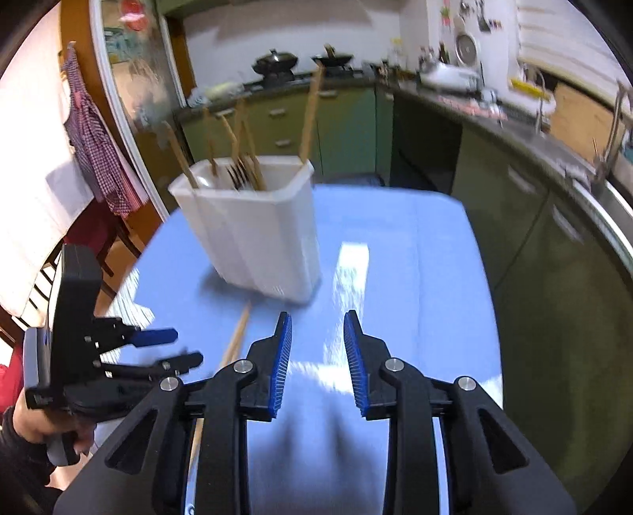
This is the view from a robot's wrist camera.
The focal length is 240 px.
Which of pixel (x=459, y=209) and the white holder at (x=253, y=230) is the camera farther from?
pixel (x=459, y=209)
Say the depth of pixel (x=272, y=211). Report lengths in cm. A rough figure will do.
18 cm
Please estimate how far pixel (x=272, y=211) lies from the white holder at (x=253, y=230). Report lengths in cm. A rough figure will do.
4 cm
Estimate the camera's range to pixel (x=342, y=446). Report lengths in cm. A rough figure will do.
18 cm
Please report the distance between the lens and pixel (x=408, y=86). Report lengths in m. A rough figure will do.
1.00 m
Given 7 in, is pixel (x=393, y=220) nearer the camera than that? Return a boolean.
false
